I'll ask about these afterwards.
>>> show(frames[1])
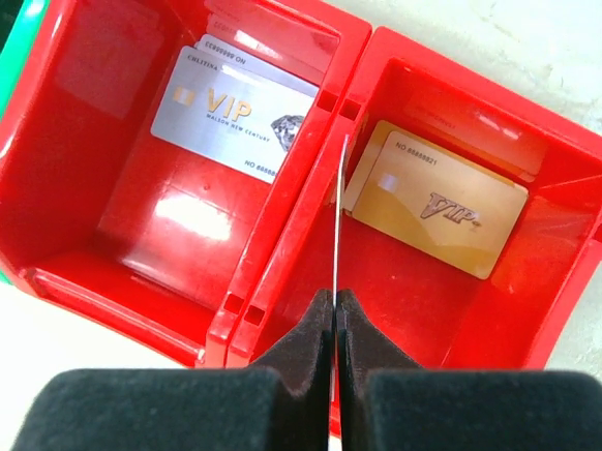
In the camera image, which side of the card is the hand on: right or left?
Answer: Left
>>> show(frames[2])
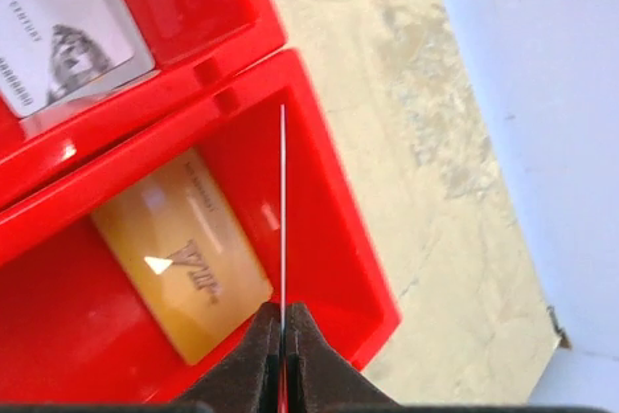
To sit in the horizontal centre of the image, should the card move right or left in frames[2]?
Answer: Right
